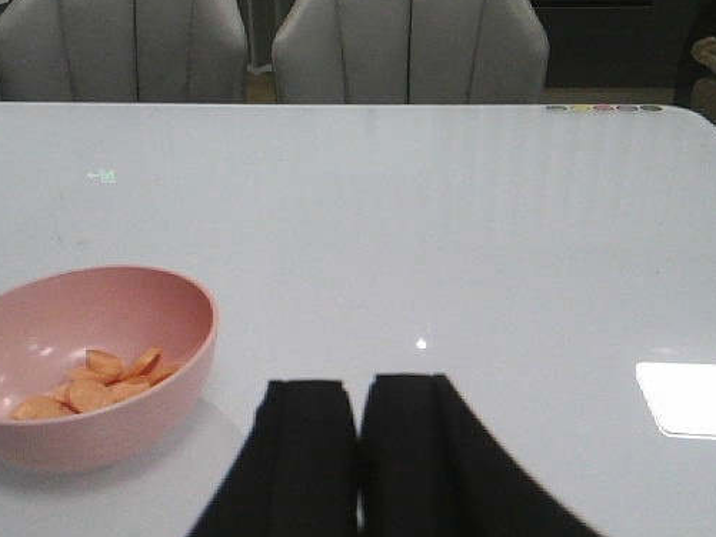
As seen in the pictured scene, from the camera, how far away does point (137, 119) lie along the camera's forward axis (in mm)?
846

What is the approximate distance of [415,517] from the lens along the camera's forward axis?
3.42 inches

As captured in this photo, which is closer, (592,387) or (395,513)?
(395,513)

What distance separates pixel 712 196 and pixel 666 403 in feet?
1.034

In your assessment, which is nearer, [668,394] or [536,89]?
[668,394]

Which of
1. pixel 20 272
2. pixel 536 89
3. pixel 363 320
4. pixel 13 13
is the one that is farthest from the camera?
pixel 13 13

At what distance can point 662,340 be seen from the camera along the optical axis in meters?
0.441

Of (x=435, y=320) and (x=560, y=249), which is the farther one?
(x=560, y=249)

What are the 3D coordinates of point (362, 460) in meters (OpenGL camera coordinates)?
(0.001, -0.027, -0.101)

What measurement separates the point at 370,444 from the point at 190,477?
262mm

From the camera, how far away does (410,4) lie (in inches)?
49.96

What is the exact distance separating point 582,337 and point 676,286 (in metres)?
0.104

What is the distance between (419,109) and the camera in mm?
878

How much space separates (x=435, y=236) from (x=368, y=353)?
0.168 metres

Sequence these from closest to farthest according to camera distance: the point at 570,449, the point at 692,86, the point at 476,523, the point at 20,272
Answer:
the point at 476,523 < the point at 570,449 < the point at 20,272 < the point at 692,86

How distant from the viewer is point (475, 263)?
0.527 metres

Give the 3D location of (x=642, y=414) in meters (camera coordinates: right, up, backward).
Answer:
(0.150, -0.077, -0.381)

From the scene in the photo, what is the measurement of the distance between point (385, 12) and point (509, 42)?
0.237 meters

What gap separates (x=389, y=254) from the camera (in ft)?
1.765

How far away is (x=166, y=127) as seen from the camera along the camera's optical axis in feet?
2.681

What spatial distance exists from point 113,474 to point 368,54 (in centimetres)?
106.3

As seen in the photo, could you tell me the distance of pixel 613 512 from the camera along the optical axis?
32.4cm

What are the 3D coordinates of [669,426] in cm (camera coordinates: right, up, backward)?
(16.0, -8.1, -37.4)
